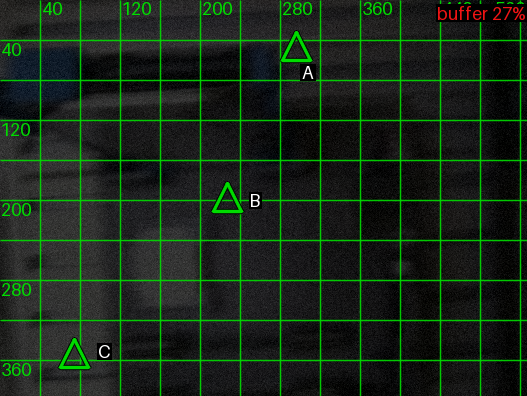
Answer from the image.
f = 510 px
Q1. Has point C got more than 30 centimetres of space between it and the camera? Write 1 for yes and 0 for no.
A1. 1

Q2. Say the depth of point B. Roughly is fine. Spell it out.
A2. Thirty-five centimetres.

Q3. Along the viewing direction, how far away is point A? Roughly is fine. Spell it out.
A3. Thirty-six centimetres.

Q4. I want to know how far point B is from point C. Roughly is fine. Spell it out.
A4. Fifteen centimetres.

